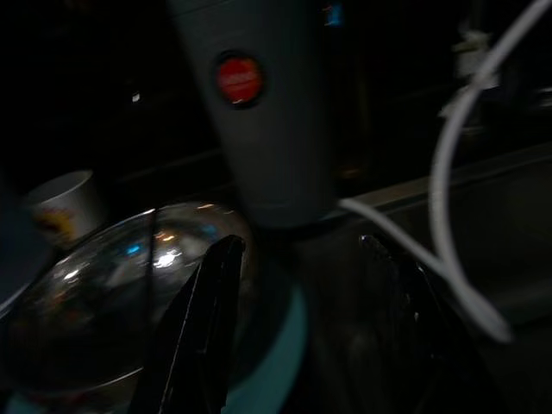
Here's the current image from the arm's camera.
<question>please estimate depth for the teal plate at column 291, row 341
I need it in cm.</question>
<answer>22.7 cm</answer>
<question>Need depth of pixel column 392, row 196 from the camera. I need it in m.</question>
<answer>0.394 m</answer>
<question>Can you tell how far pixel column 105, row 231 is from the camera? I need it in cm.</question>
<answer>30.3 cm</answer>
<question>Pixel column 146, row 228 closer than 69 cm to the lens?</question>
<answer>Yes</answer>
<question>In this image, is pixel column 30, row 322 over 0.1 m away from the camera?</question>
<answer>Yes</answer>
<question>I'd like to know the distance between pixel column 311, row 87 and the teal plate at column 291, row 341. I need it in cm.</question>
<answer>20.3 cm</answer>
